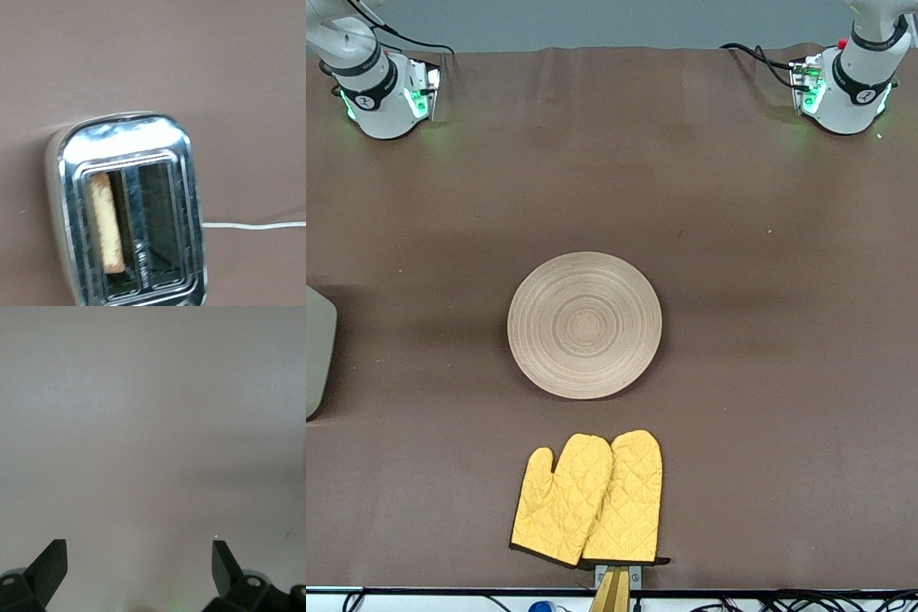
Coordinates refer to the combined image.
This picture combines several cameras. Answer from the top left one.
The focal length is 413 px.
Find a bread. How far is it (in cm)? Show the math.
Location: (104, 221)
Endpoints: (98, 175), (115, 272)
Apparent span = √((115 − 98)² + (272 − 175)²) = 98 px
True span ≈ 10.8 cm
Depth = focal length × true span ÷ apparent span = 413 × 10.8 ÷ 98 = 45.5 cm
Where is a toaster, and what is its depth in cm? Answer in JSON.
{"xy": [131, 225], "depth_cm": 44.6}
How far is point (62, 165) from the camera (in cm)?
42.1
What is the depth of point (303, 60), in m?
0.676
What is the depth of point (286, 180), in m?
0.689
